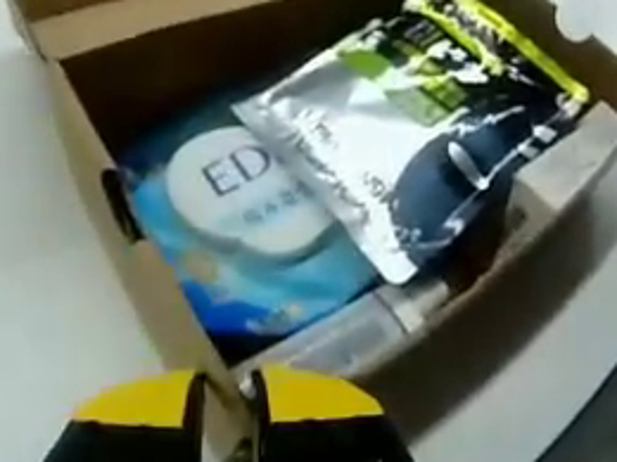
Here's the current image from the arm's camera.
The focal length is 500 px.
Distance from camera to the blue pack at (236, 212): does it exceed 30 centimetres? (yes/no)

No

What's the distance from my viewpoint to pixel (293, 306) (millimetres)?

Approx. 206 millimetres

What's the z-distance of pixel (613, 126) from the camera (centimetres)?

Approx. 25.4 centimetres

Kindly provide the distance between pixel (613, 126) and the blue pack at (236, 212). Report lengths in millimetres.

Approx. 223 millimetres

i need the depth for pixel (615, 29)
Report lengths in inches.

Approx. 19.2 inches

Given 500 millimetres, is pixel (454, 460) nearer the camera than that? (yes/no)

Yes

